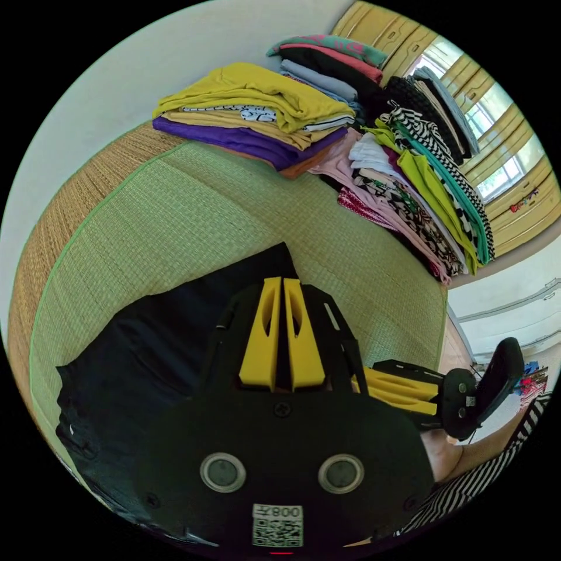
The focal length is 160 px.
**Is pixel [164, 377] nearer the camera than pixel [314, 161], or is it the reverse? Tell me briefly.**
Should be pixel [164, 377].

**What's the camera depth reading for pixel [402, 241] (cm)? Tell me briefly.**
I'd say 30.7 cm.

**Is pixel [166, 177] at less than 11 cm from the camera? Return a boolean.**
false

